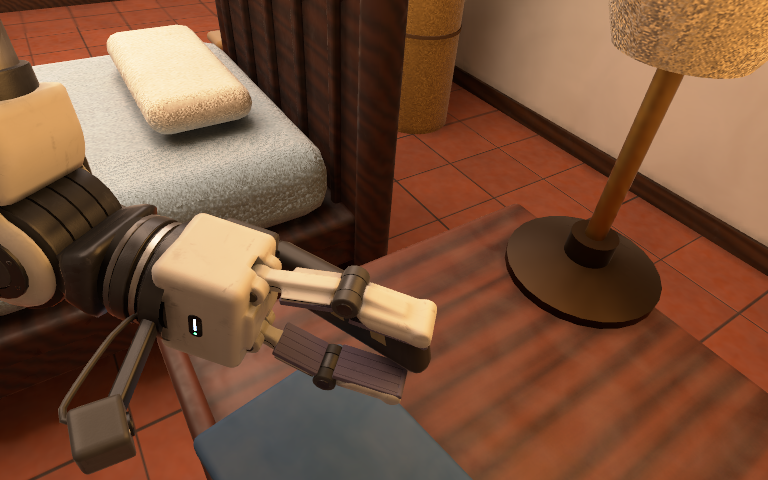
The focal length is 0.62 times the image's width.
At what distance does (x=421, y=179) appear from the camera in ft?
7.00

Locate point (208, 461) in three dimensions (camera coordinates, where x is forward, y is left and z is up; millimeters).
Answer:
(391, 142, -179)

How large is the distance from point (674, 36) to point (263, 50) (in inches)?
55.13

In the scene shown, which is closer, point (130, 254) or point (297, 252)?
point (130, 254)

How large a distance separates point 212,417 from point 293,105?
120.7 centimetres

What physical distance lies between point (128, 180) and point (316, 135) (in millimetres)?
527

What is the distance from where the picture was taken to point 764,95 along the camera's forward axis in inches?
64.35

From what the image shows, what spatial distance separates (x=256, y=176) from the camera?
1168 mm

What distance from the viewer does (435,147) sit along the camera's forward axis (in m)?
2.34

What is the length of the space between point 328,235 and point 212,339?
1071 millimetres

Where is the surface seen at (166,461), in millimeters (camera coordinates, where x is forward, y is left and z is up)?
(1176, 528, -538)

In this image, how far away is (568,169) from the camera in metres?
2.26

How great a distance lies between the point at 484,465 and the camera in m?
0.43

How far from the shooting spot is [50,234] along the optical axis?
25.2 centimetres

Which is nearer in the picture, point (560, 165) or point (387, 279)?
point (387, 279)

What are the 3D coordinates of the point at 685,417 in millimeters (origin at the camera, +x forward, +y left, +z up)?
(474, -295, -174)

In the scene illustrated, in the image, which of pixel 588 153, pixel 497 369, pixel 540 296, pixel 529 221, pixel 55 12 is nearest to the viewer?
pixel 497 369

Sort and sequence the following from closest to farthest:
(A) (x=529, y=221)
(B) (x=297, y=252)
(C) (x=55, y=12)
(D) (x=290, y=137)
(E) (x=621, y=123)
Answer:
(B) (x=297, y=252), (A) (x=529, y=221), (D) (x=290, y=137), (E) (x=621, y=123), (C) (x=55, y=12)

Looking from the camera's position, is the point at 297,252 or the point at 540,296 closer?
the point at 297,252

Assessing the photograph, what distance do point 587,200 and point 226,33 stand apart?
1589 millimetres

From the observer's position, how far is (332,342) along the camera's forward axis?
1.695ft

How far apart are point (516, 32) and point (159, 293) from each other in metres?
2.54

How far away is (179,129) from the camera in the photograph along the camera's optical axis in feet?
3.82
